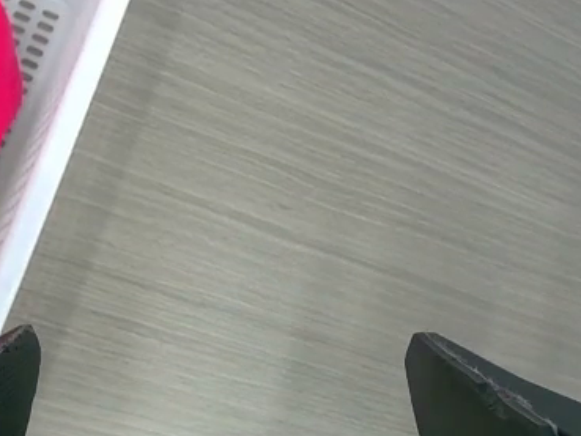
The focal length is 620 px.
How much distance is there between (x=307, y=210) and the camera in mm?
452

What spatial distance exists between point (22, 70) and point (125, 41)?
0.07m

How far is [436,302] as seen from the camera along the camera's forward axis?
0.48m

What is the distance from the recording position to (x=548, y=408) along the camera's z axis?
0.318 feet

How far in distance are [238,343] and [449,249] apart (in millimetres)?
185

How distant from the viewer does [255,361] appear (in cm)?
41.6

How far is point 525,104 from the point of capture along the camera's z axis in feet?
1.79

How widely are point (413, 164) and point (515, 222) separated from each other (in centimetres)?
10.2

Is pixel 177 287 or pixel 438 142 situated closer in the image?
pixel 177 287

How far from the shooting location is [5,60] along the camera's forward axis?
1.087ft

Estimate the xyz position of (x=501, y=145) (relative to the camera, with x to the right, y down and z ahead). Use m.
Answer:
(0.172, -0.058, 0.527)

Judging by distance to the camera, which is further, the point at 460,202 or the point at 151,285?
the point at 460,202

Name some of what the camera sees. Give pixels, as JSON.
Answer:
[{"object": "white mesh basket", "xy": [107, 29]}]

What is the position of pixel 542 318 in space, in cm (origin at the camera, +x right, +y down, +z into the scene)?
(20.2, 8.2, 50.8)

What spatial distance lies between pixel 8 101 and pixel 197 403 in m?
0.22

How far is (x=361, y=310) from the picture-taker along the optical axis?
17.80 inches

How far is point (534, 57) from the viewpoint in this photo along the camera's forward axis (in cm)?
56.0

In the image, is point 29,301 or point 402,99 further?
point 402,99
